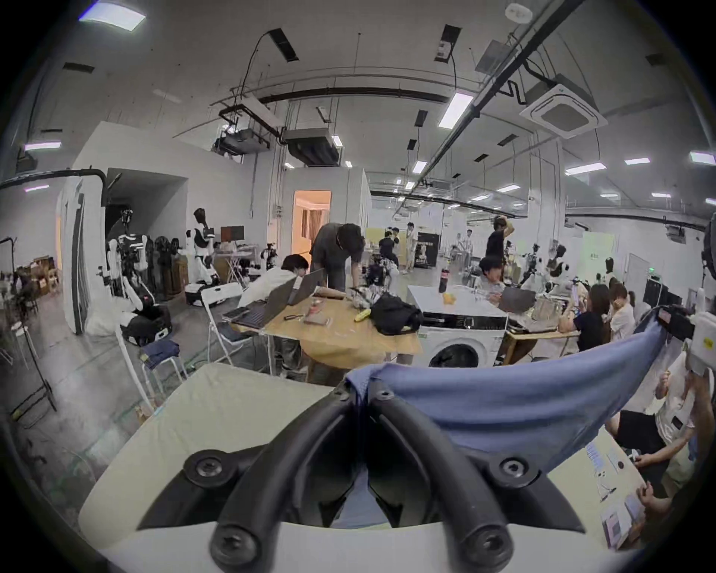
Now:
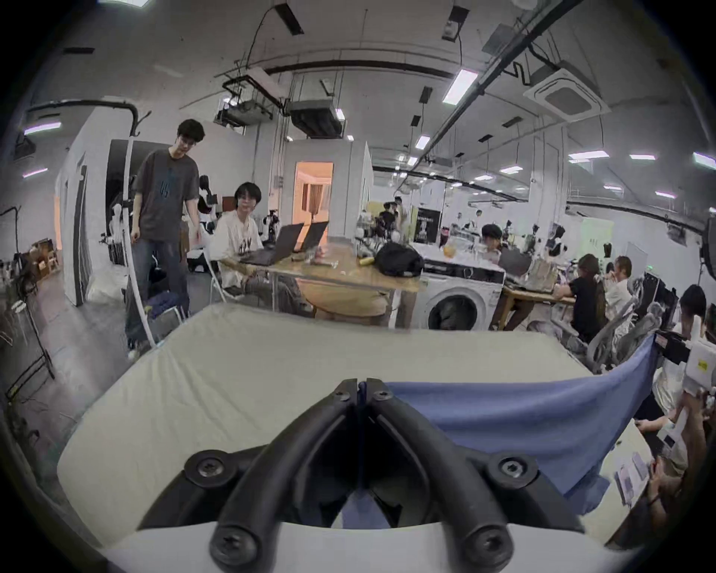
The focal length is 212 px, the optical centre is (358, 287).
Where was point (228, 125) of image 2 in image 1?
[226, 154]
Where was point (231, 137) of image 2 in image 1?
[229, 166]
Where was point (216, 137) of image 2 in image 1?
[214, 166]
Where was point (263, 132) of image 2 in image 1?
[261, 161]
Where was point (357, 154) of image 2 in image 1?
[354, 181]
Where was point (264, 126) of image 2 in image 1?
[261, 154]
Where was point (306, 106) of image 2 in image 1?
[302, 135]
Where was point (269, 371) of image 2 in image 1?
hidden
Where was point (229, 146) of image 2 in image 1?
[227, 175]
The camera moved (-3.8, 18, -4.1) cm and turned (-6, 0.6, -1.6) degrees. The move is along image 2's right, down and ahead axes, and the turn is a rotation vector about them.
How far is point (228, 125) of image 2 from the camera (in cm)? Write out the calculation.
Same point in image 1: (226, 154)
Lens distortion: too large to triangulate
Depth by eye: about 363.2 cm
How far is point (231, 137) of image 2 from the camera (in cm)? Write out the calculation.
Same point in image 1: (229, 166)
Lens distortion: too large to triangulate
Depth by eye: about 373.0 cm
